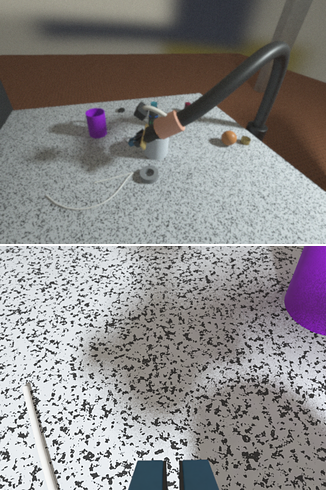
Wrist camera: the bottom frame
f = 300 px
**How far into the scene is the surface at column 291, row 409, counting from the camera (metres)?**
about 0.210 metres

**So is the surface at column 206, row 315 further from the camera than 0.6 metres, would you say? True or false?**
false

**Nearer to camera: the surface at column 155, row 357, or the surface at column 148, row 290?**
the surface at column 155, row 357

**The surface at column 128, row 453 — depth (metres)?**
about 0.196 metres

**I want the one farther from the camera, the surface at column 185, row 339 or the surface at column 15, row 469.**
the surface at column 185, row 339

